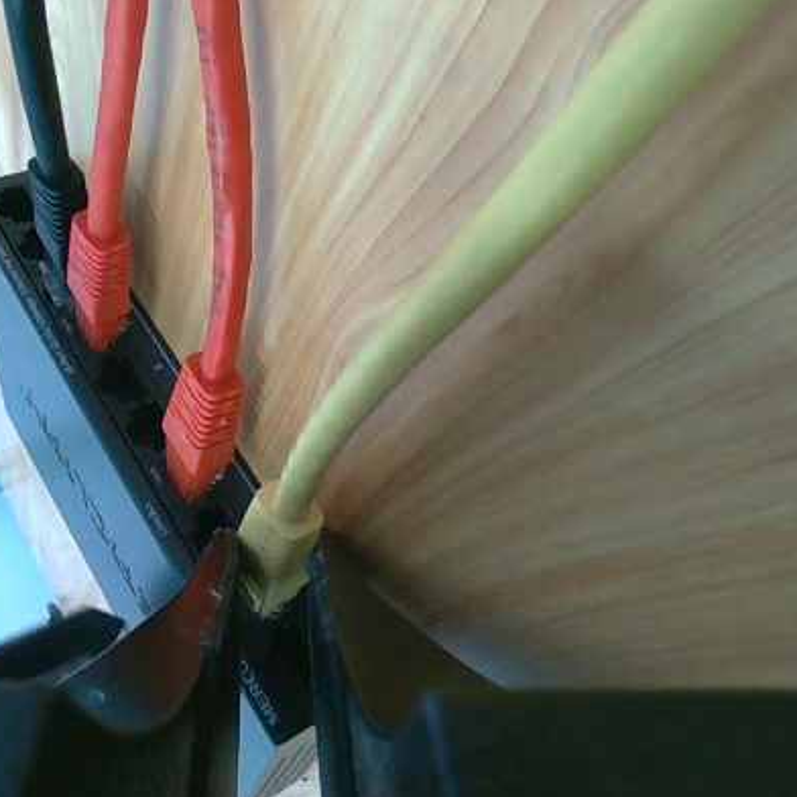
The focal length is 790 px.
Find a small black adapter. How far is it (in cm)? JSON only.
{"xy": [86, 409], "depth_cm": 17.2}
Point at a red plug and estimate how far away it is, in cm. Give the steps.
Location: (204, 409)
Edge pixels: (163, 422), (235, 435)
Apparent size = √((235 − 163)² + (435 − 422)²) = 73 px
Real size ≈ 1.4 cm
Distance = focal length × real size ÷ apparent size = 790 × 1.4 ÷ 73 = 15.2 cm
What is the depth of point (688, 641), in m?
0.080
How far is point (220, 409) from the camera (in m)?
0.143
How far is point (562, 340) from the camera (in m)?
0.079
